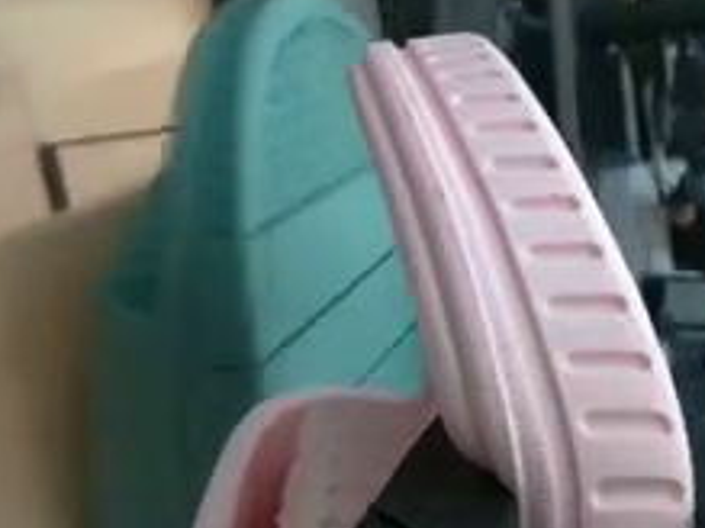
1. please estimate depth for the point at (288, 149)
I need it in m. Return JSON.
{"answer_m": 0.223}
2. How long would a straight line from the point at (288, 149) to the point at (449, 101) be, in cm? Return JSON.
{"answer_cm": 11.8}
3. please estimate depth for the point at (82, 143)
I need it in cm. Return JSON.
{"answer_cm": 50.2}
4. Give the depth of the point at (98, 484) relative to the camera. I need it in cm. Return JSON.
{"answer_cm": 24.2}
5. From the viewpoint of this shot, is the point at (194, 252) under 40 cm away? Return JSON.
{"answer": true}
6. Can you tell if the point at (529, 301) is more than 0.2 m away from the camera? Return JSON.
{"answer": false}
